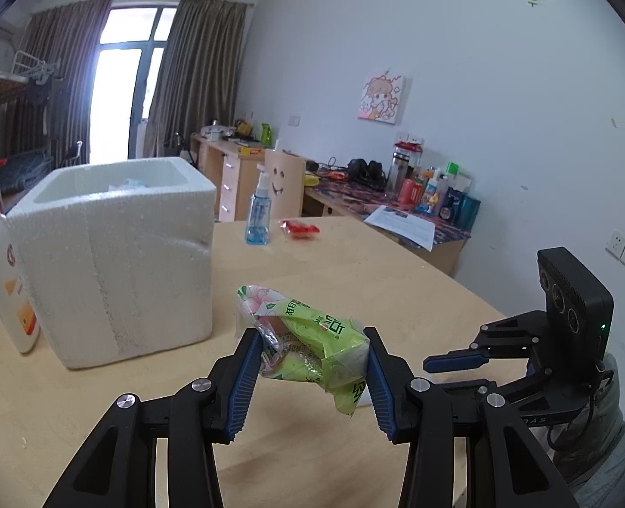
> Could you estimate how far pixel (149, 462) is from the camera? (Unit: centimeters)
I'd say 4.8 cm.
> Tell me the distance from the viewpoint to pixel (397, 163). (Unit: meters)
Close to 1.085 m.
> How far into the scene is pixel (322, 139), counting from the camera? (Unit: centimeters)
Looks like 175.1 cm.
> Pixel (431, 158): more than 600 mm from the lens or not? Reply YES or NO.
YES
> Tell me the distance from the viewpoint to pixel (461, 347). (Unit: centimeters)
32.4 cm or so.
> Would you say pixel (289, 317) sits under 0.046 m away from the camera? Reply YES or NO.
NO
